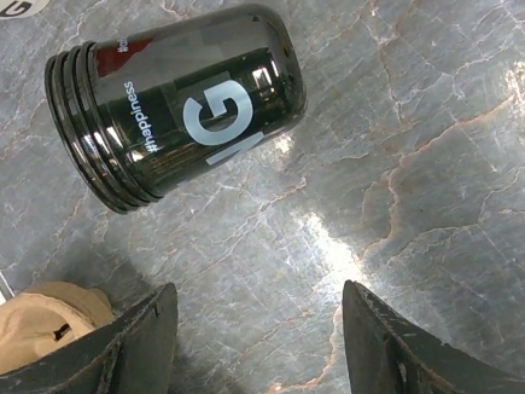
| the dark bottle at (153, 106) est. width | 0.070m |
| the dark bottle at (153, 106) camera range | 0.213m |
